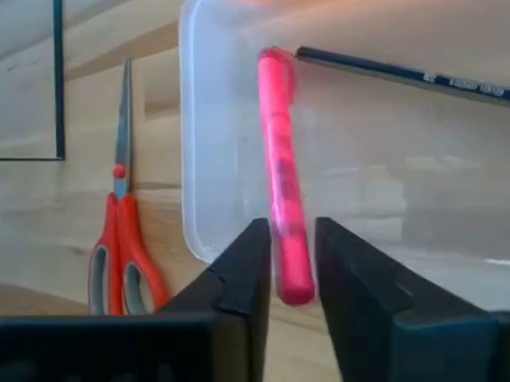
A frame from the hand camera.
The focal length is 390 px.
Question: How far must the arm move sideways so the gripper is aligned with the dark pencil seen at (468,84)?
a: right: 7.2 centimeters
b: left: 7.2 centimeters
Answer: a

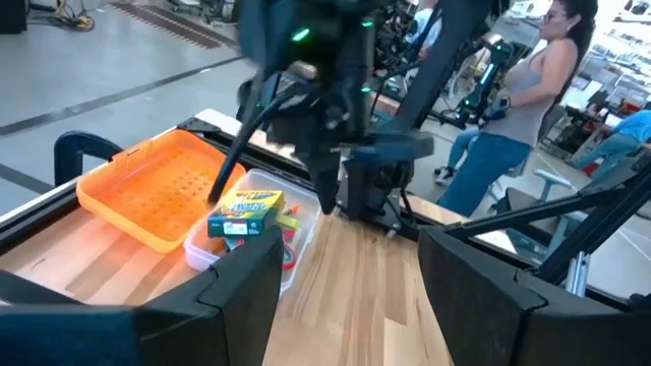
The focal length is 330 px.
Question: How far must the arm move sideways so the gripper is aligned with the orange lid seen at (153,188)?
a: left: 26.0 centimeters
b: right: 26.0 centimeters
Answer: a

